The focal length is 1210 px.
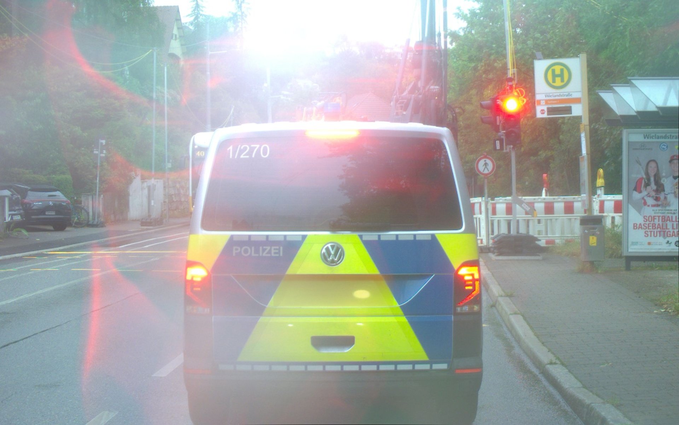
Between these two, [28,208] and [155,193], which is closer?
[28,208]

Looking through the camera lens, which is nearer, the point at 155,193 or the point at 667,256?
the point at 667,256

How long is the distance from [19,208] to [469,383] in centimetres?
2708

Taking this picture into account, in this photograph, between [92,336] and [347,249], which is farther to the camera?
[92,336]

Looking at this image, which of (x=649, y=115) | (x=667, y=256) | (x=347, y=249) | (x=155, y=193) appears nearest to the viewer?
(x=347, y=249)

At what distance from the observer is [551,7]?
32.5m

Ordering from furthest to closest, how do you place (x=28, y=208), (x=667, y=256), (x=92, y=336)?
(x=28, y=208), (x=667, y=256), (x=92, y=336)

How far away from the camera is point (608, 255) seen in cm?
1875

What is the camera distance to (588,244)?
23175mm

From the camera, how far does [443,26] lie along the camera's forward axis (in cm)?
5801

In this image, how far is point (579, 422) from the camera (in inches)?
321

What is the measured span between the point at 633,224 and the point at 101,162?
26.8 m

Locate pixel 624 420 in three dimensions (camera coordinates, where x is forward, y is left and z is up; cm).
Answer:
(752, -178, -131)

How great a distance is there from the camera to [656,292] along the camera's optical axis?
15.8m

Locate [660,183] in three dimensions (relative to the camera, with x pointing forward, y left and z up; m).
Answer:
(18.99, -5.07, 0.38)

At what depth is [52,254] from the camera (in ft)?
87.3

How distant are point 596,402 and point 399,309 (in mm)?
2082

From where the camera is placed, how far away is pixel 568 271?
1956 cm

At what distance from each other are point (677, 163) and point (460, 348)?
12879 mm

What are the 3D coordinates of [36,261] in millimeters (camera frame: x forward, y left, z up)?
(23606, 5851, -1034)

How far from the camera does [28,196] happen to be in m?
35.1

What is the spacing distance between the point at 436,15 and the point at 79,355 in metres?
48.5

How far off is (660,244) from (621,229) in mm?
3731
